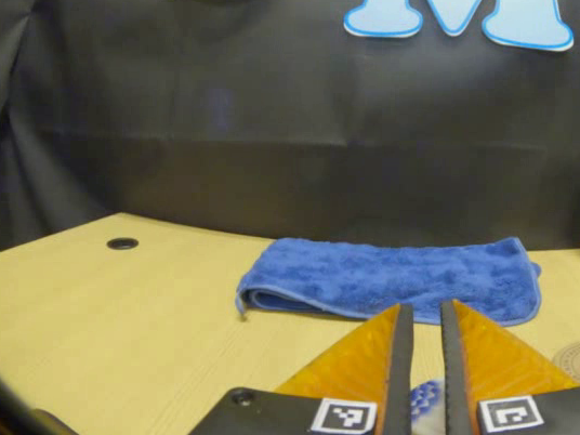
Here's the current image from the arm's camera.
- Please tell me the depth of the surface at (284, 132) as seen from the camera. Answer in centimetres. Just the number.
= 54.6
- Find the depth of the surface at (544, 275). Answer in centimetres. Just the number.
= 40.1
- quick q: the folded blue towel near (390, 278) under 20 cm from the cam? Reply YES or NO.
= NO
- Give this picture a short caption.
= Gripper facing a folded blue towel
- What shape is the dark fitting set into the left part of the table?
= It is round, looking like an oval from this angle.
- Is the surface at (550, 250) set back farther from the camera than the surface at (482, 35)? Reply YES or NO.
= YES
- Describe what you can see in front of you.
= A folded blue towel lies on a light wooden table in front of a black backdrop, with my gripper's orange fingers reaching in from the bottom of the view.
